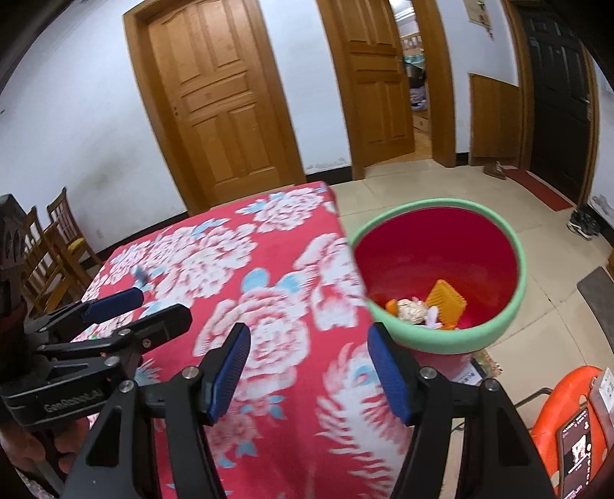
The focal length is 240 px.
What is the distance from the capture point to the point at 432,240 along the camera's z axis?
0.357m

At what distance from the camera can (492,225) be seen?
0.251 m

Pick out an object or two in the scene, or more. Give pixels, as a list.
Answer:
- red bin (516, 292)

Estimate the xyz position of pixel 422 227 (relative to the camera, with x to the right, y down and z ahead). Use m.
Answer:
(0.186, -0.065, 0.349)

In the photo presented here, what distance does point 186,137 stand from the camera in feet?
4.850

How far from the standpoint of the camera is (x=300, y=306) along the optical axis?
21.4 centimetres

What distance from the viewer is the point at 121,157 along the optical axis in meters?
1.260

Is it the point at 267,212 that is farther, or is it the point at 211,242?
the point at 267,212

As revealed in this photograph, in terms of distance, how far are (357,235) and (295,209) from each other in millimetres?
105

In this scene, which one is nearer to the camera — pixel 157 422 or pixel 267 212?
pixel 157 422

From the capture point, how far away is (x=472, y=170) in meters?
1.553

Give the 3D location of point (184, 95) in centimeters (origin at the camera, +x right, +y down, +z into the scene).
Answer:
(-93.5, -130.3, 124.3)

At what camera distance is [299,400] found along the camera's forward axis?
0.148 metres

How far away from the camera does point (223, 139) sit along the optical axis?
155.1 cm

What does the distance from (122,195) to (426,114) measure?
358.3 cm

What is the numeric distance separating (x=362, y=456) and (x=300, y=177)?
171.5 cm

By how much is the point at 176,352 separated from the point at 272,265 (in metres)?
0.143

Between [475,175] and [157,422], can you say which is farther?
[475,175]
